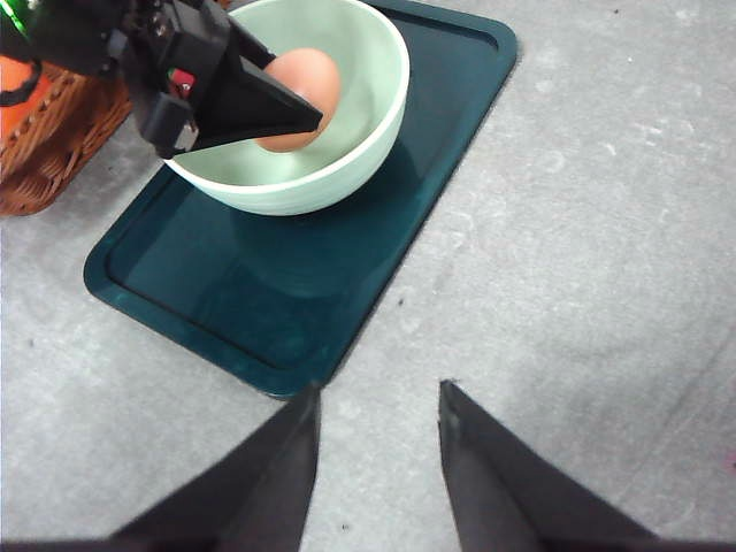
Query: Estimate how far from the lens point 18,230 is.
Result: Its depth is about 12.7in.
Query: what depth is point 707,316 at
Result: Estimated at 9.4in.
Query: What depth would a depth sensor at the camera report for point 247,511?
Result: The depth is 2.9in.
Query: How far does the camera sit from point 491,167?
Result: 11.5in.
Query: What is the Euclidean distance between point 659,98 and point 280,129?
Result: Close to 8.4in.
